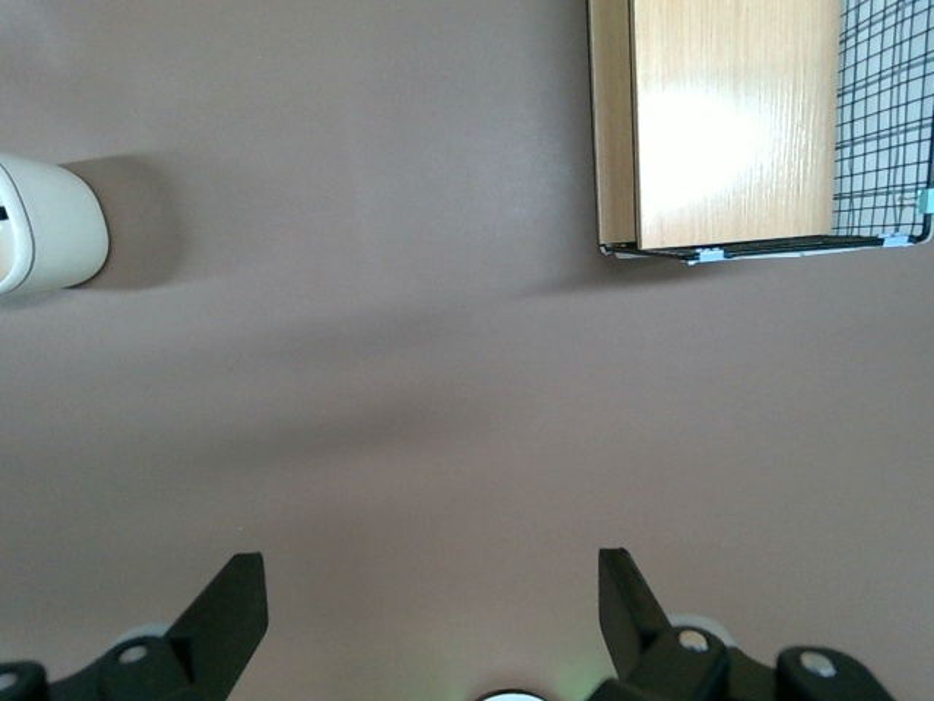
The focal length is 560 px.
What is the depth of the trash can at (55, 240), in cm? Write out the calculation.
Physical size ≈ 12.1 cm
Edge pixels: (55, 165), (55, 289)
Apparent size = 289 - 165 = 124 px
Distance from the camera = focal length × physical size / apparent size = 560 × 12.1 / 124 = 54.6 cm
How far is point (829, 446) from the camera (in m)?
0.653
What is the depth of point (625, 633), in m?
0.113
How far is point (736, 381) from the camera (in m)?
0.637
